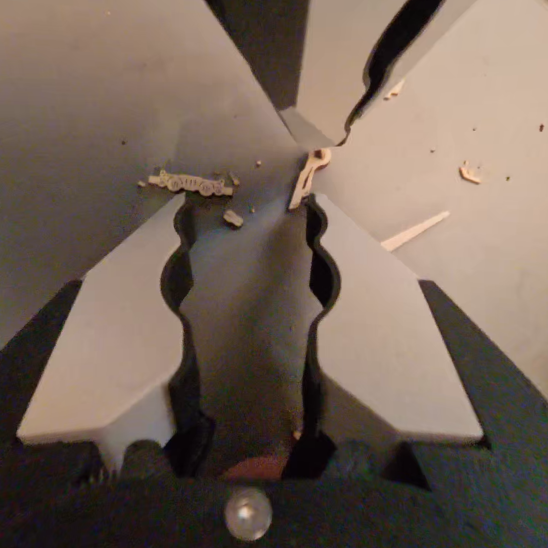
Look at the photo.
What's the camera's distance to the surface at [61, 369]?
2.8 in
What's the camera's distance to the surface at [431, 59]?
6.5 in
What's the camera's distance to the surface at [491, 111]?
6.4 in
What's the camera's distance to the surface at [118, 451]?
2.6 in
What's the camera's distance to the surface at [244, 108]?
6.2 in
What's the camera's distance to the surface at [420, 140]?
6.3 in
